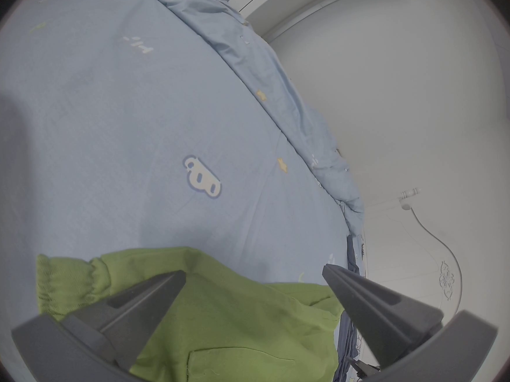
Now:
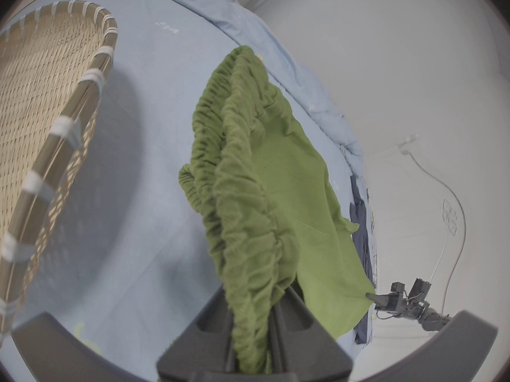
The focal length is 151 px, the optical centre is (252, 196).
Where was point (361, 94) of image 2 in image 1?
[366, 141]
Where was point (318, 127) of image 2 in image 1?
[319, 184]
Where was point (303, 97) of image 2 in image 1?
[307, 149]
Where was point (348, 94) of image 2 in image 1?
[352, 140]
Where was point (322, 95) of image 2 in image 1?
[329, 146]
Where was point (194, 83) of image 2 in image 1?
[130, 144]
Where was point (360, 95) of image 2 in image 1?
[365, 142]
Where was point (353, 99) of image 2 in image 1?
[357, 145]
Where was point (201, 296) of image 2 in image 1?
out of view
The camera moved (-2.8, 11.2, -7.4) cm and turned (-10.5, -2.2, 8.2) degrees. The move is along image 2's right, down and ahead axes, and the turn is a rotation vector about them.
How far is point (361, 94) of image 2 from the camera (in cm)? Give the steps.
Match in image 1: (366, 141)
Lens distortion: too large to triangulate
Estimated depth ~ 107.1 cm
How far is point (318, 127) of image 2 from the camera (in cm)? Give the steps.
Match in image 1: (319, 184)
Lens distortion: too large to triangulate
Estimated depth ~ 52.7 cm
